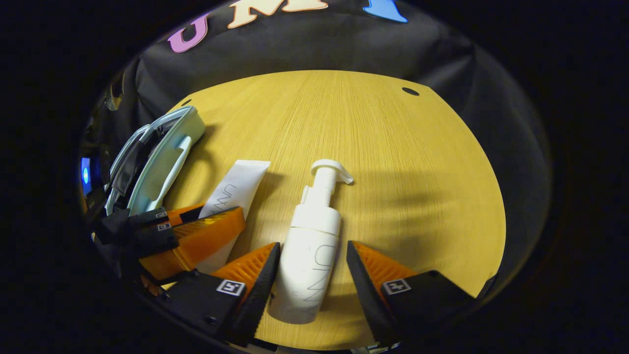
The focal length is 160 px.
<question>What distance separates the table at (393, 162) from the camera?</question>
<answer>~19.7 centimeters</answer>
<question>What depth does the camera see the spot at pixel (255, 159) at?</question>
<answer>~21.4 centimeters</answer>
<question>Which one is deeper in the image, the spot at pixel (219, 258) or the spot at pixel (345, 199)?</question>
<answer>the spot at pixel (345, 199)</answer>
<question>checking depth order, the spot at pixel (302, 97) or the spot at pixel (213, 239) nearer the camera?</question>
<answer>the spot at pixel (213, 239)</answer>
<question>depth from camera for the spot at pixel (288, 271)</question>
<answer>~10.5 centimeters</answer>
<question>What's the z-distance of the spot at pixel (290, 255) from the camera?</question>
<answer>~11.4 centimeters</answer>
